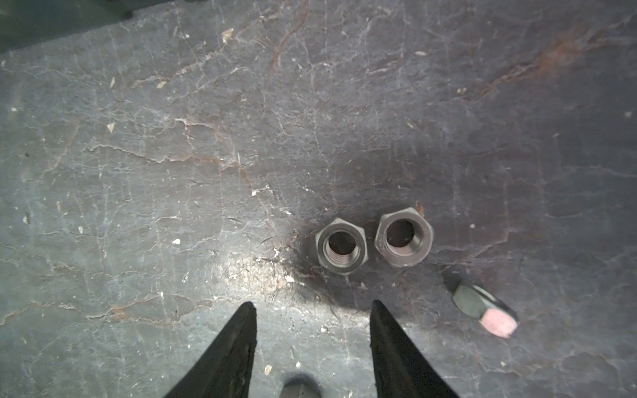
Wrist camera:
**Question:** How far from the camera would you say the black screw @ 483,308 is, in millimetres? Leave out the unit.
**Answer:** 88

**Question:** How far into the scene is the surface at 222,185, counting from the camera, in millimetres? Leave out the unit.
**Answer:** 126

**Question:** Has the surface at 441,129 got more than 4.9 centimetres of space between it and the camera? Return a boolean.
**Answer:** true

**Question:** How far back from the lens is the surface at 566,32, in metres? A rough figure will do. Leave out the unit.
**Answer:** 0.09

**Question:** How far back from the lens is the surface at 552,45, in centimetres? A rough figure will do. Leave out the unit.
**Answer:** 9

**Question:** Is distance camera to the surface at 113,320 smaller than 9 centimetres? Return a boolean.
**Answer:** false

